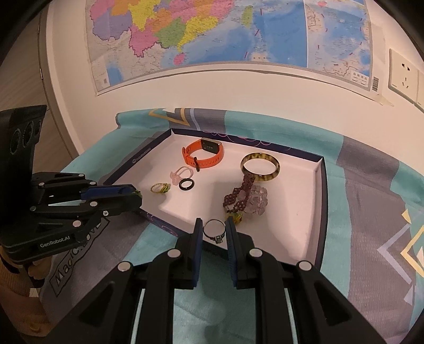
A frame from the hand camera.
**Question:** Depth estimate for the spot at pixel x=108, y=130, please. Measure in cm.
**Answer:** 64.0cm

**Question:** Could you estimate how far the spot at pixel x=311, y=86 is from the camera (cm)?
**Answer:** 22.2cm

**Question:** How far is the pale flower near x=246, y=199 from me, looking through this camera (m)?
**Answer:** 0.184m

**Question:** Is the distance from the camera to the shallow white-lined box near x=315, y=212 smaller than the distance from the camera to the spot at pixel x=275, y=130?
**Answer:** yes

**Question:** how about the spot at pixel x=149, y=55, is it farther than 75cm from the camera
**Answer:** no

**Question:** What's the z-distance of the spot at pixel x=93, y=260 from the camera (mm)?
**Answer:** 156mm

